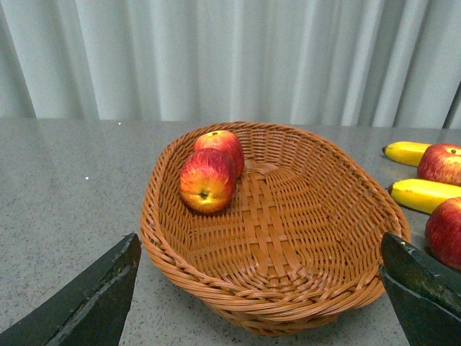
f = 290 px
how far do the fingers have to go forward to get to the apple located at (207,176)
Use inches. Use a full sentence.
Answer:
Along the tool axis, the apple located at (207,176) sits beyond the tool tip by 7.5 in.
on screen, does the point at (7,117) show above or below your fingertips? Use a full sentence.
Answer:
The point at (7,117) appears above the fingertips in the photo.
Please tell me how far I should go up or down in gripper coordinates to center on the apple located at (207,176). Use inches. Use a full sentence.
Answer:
In the tool frame, the vertical correction needed to align with the apple located at (207,176) is 3.3 in down.
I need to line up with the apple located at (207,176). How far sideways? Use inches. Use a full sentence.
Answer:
The lateral shift required before the jaws line up with the apple located at (207,176) is 1.3 in to the left.
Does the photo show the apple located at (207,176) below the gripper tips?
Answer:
No.
